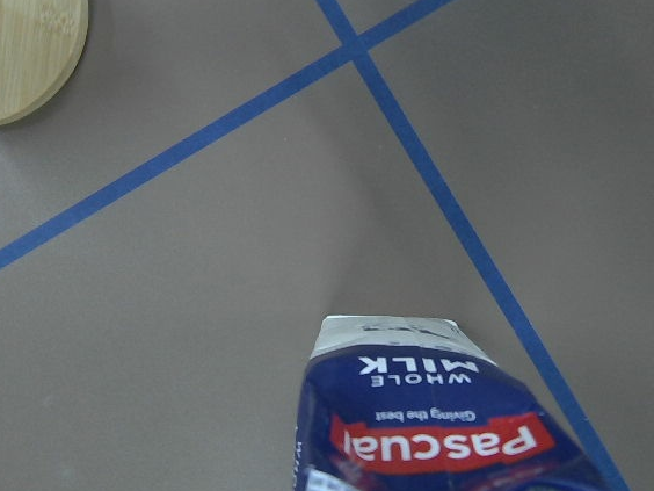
- the spot at pixel column 355, row 293 distance from viewpoint: 302 mm
- direct distance the spot at pixel column 625, row 86–the spot at pixel column 40, row 287: 350 mm
- the spot at pixel column 558, row 316 camera depth: 297 mm
- range delta the spot at pixel column 62, row 317 minus the spot at pixel column 351, row 467: 182 mm
- the spot at pixel column 266, row 28 depth estimate: 307 mm
- camera depth of the spot at pixel column 40, row 287: 311 mm
